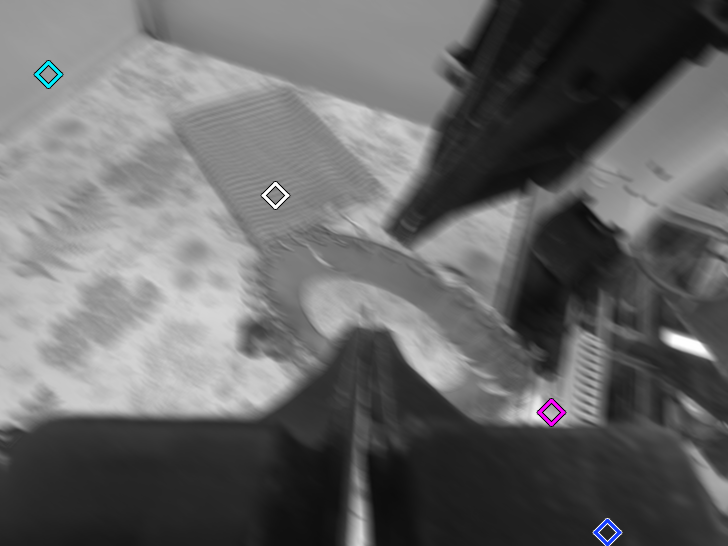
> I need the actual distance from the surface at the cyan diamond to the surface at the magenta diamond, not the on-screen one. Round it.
85 centimetres
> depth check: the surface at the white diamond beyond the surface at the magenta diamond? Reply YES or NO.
YES
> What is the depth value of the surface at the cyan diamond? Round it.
71 centimetres
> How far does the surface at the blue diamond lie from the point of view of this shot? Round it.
3 centimetres
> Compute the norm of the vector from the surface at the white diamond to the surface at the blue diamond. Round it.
62 centimetres
